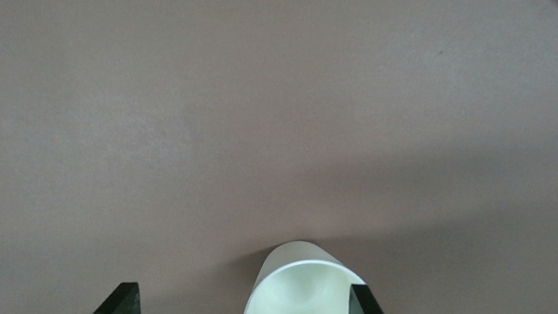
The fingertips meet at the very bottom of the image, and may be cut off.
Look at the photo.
the cup ahead of fingertips along the tool axis: 11.1 cm
the cup left/right of gripper: right
